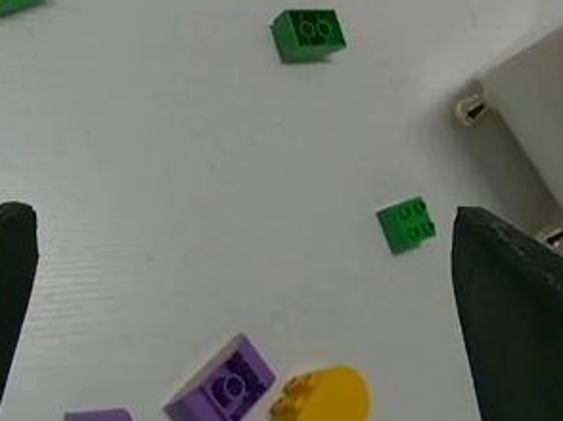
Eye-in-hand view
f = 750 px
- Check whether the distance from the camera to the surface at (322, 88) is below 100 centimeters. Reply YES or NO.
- YES.
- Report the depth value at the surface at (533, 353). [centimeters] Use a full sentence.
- Relative to the camera, the surface at (533, 353) sits at a depth of 10.5 centimeters.
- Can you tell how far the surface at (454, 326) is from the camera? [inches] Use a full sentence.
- The surface at (454, 326) sits 22.4 inches from the camera.
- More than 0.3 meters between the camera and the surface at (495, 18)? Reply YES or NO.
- YES.
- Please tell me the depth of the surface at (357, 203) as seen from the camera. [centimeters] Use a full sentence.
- The z-distance from the camera to the surface at (357, 203) is 55.0 centimeters.
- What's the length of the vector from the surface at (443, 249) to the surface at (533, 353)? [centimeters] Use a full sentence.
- distance from the surface at (443, 249) to the surface at (533, 353) is roughly 48.7 centimeters
